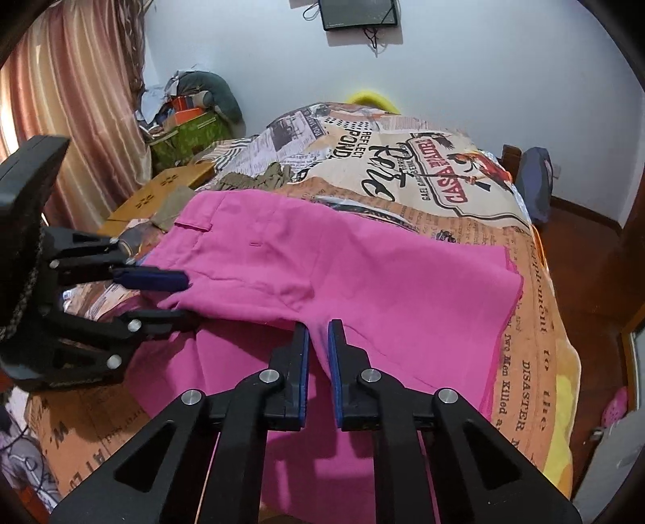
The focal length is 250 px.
### From the camera, how far is the spot at 236,206?
1) 9.1 inches 2) 19.2 inches
1) 9.1 inches

### Taking the spot at 317,227 as the reference, how far behind it is the spot at 221,168 in depth?
1) 14.0 inches 2) 26.3 inches
2) 26.3 inches

### What's the depth of the spot at 354,233 in this frame?
1) 8.0 inches 2) 4.4 inches 3) 2.4 inches
1) 8.0 inches

### What depth would a depth sensor at the camera report for the spot at 371,222?
1) 12.2 inches 2) 26.0 inches 3) 17.8 inches 4) 8.3 inches
4) 8.3 inches

